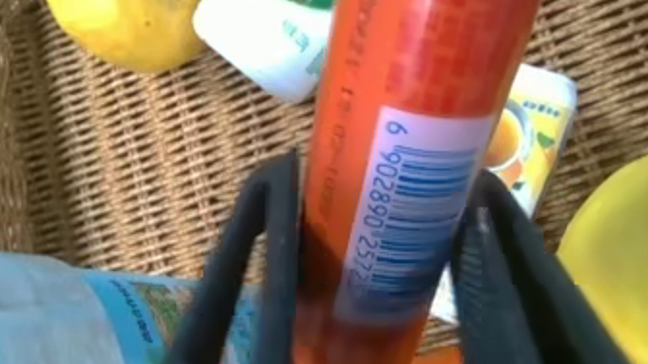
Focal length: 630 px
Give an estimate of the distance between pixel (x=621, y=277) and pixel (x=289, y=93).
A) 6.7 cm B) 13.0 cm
B)
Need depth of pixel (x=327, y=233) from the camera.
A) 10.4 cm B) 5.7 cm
A)
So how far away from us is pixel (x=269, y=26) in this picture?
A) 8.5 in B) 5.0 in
A)
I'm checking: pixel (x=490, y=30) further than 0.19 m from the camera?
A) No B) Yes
A)
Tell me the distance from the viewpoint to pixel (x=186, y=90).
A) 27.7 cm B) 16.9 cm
A)
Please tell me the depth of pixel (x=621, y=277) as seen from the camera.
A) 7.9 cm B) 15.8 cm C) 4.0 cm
B)
